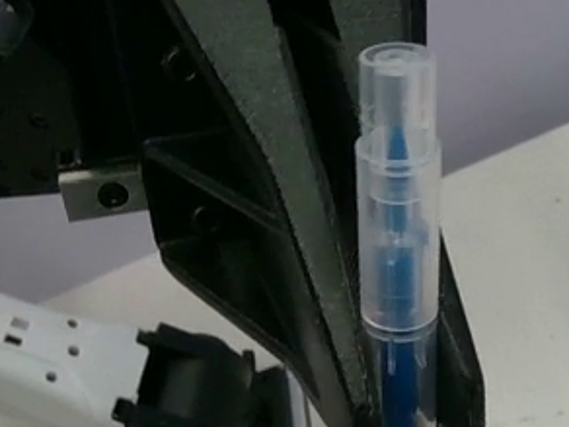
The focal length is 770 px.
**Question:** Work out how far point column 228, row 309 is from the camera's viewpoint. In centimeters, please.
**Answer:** Approx. 14 cm.

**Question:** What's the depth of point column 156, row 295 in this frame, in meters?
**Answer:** Approx. 0.72 m.

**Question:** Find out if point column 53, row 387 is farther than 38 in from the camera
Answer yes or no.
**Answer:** No.

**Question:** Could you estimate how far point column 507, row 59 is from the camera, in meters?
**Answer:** Approx. 0.65 m.

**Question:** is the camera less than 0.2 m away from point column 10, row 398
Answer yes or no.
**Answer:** No.

